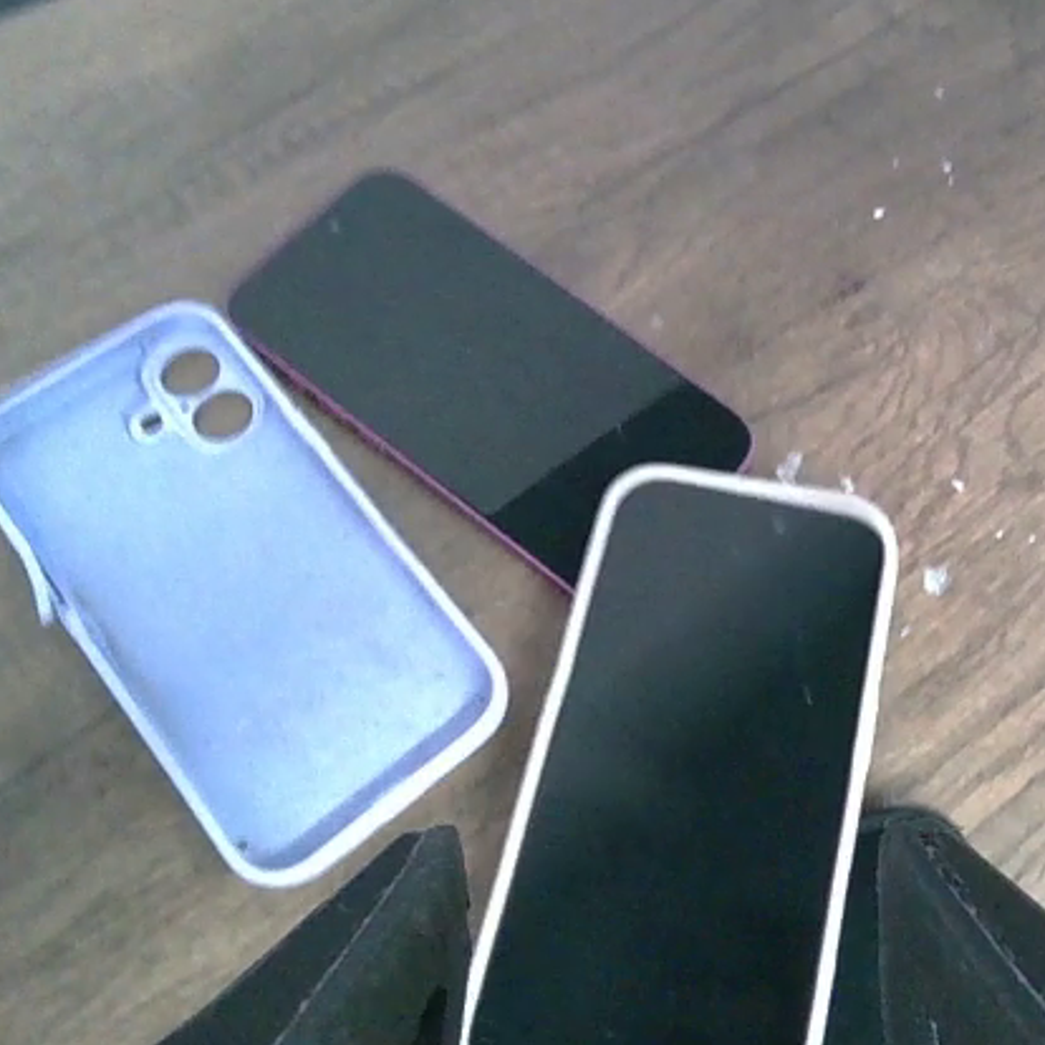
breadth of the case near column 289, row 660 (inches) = 3
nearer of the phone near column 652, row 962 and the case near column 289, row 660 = phone
